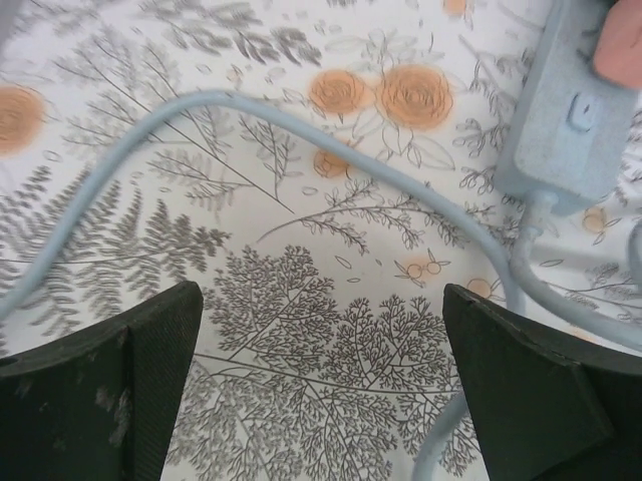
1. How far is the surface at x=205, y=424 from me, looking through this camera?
Approx. 168 millimetres
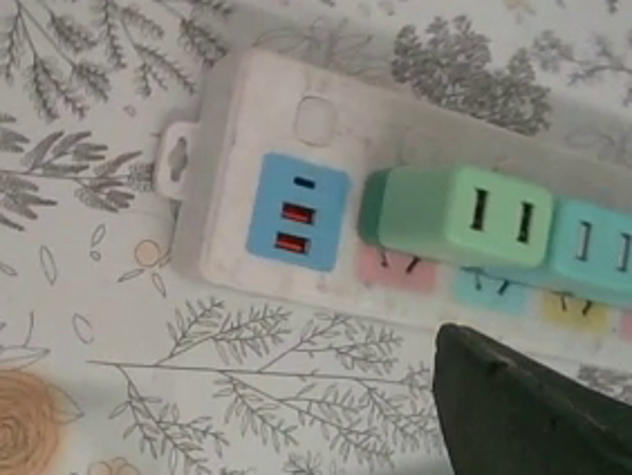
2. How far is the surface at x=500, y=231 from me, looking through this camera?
Approx. 276 millimetres
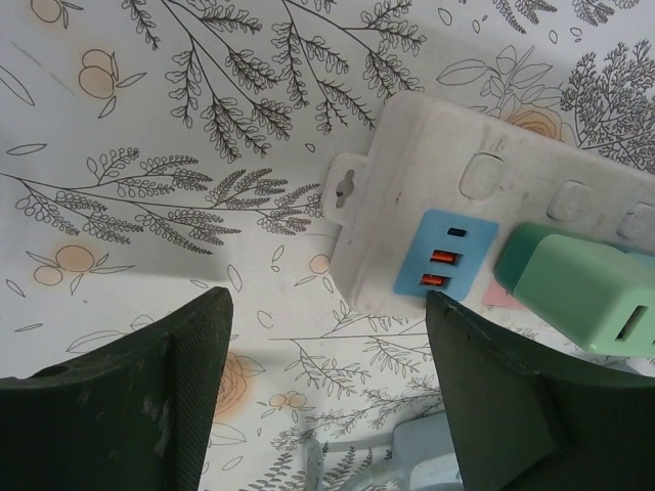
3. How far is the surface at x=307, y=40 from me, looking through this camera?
Approx. 129 millimetres
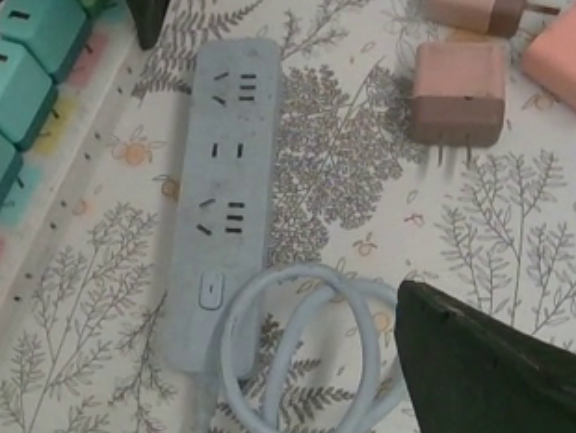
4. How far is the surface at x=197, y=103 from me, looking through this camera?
Approx. 372 millimetres
